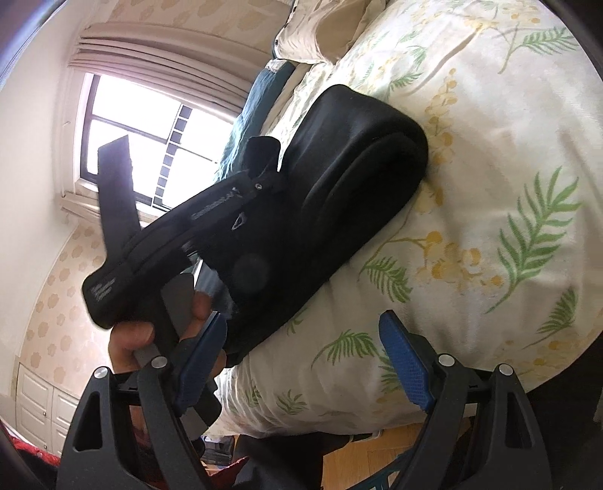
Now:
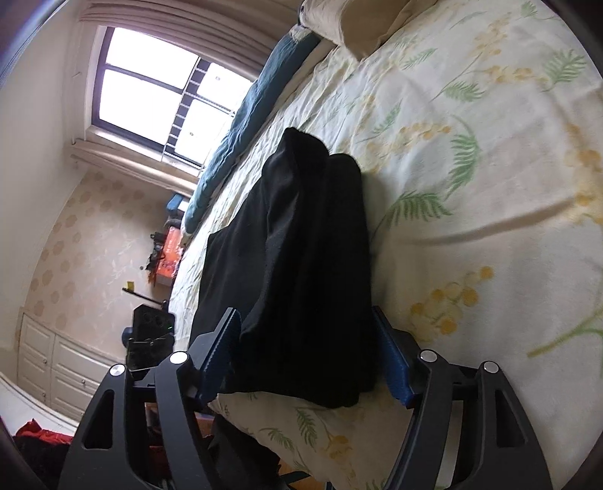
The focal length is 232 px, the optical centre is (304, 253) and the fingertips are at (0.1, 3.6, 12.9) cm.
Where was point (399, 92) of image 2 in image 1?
[371, 58]
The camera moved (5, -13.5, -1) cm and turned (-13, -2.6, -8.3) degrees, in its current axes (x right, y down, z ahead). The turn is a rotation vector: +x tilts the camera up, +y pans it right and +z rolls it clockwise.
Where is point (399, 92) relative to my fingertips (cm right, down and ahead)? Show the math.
Match in image 1: (371, 58)
Lens distortion: too large to triangulate
Depth ≈ 15.7 cm
Right of the camera ≈ 8.5 cm
Down from the camera ≈ -14.3 cm
Offset = (right, down, depth) - fingertips = (8.5, -14.3, 15.7) - (0.1, 3.6, 12.9) = (8.4, -17.9, 2.8) cm
Between the fingers? no
